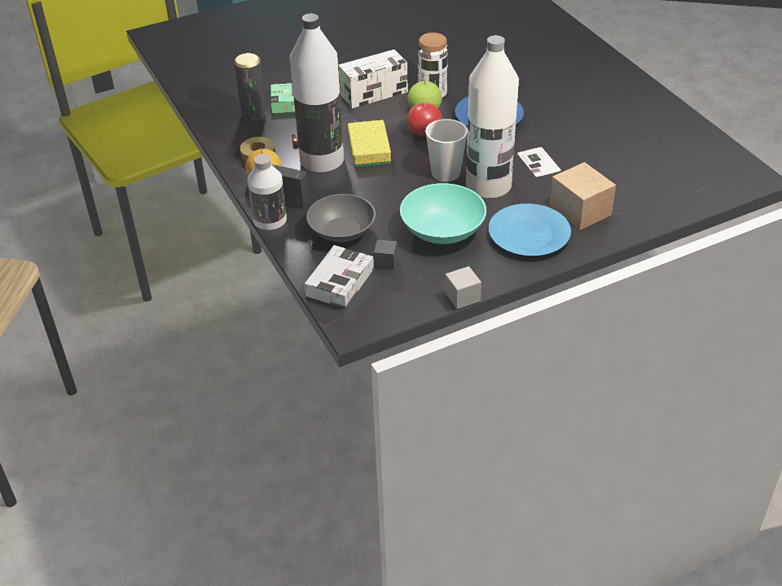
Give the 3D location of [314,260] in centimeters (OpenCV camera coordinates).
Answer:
(-13.6, -5.7, 190.6)

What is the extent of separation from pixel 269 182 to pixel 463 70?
665mm

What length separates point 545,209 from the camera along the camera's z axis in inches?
77.78

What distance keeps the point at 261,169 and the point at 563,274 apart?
564 millimetres

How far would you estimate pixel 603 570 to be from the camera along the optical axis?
7.485 ft

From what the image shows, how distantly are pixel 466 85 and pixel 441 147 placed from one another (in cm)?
37.2

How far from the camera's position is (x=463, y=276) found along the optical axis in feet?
5.90

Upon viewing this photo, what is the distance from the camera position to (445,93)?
2.28 meters

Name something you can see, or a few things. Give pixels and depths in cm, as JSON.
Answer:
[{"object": "card", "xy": [538, 162], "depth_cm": 210.7}, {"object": "block", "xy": [463, 287], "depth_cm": 177.9}]

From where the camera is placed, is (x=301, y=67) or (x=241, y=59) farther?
(x=241, y=59)

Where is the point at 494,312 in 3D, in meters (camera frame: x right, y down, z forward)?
(0.305, 0.059, 3.161)

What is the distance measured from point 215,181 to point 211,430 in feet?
3.64

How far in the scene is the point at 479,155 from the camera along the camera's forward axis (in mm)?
1969

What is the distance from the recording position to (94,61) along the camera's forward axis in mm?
3117

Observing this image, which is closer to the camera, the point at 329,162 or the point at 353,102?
the point at 329,162

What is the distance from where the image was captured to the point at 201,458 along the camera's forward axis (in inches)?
109.65

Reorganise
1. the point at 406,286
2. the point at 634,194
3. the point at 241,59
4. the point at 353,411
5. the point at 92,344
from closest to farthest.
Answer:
1. the point at 406,286
2. the point at 634,194
3. the point at 241,59
4. the point at 353,411
5. the point at 92,344

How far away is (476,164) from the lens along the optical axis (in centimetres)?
198.7
